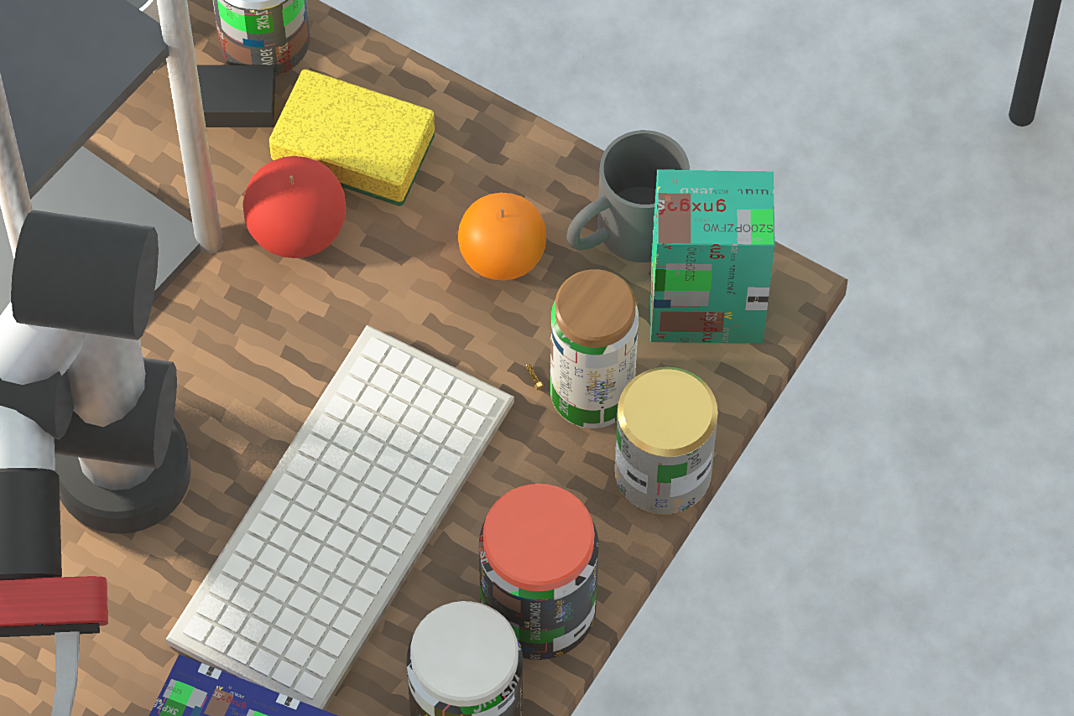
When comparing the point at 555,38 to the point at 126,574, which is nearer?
the point at 126,574

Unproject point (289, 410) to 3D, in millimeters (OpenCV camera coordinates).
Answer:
(-191, 40, 2899)

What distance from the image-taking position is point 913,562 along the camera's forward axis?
3.86 m

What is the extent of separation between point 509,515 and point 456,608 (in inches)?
3.03

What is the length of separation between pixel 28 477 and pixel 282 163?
0.39 m

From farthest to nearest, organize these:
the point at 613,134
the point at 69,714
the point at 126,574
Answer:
the point at 613,134, the point at 126,574, the point at 69,714

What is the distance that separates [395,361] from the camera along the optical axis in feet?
9.51

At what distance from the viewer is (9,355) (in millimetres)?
2643

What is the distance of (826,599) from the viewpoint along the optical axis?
383.8 cm

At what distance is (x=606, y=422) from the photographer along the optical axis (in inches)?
113.39

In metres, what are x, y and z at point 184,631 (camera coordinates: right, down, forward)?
(-0.262, 0.203, 2.796)

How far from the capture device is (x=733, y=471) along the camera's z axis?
3.90 metres

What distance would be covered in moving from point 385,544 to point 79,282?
377 millimetres

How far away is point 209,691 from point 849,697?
1.21m

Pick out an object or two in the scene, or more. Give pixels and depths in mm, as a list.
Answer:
- box [237, 95]: 2999 mm

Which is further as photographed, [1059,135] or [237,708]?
[1059,135]

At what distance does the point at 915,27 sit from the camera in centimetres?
415.2

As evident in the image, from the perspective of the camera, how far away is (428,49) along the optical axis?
4137 mm
